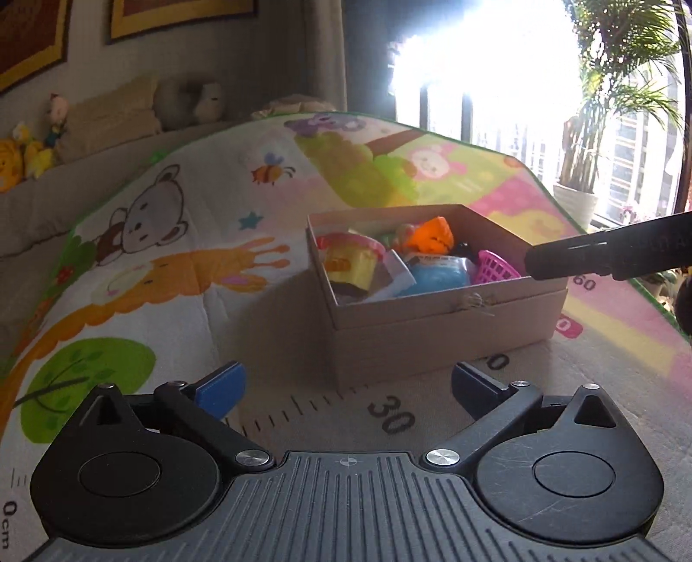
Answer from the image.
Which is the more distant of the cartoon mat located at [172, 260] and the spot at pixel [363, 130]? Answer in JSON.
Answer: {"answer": "spot at pixel [363, 130]"}
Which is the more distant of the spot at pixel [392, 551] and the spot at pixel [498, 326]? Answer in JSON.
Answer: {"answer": "spot at pixel [498, 326]"}
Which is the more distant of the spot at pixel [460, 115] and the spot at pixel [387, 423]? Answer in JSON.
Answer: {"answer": "spot at pixel [460, 115]"}
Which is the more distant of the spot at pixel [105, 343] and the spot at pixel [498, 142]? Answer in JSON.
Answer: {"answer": "spot at pixel [498, 142]"}
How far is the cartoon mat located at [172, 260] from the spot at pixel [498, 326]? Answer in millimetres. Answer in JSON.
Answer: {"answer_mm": 445}
